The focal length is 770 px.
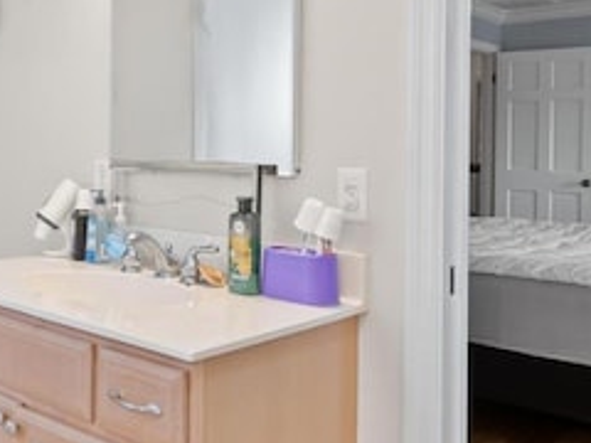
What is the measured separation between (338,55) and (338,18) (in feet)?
0.27

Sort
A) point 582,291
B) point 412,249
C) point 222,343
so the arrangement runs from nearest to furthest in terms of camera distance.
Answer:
point 222,343 < point 412,249 < point 582,291

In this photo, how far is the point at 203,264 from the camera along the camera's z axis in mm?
1941

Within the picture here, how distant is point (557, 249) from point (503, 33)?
12.9 ft

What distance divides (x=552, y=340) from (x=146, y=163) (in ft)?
6.07

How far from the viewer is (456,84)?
1.69 metres

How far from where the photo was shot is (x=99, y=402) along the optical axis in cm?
148

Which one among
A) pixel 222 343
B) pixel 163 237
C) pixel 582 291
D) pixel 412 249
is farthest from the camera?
pixel 582 291

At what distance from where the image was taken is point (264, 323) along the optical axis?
1.52 m

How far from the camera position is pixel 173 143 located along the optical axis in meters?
2.08

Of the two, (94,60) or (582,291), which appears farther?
(582,291)

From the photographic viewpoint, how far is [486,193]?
7297 millimetres

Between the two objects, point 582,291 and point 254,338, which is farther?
point 582,291

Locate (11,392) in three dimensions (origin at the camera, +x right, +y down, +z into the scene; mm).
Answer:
(-626, 379, 1646)

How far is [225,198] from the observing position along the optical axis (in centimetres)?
199

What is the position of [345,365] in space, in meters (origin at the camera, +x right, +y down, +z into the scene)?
(0.09, 0.30, 1.74)

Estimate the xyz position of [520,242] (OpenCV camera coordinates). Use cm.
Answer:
(99, 8, 391)

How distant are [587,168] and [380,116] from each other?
18.0ft

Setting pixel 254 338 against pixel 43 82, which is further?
pixel 43 82

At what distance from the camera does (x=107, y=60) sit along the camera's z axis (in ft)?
7.22

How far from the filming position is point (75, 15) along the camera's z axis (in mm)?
2264

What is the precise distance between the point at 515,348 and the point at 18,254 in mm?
1977

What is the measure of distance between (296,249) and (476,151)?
571 centimetres
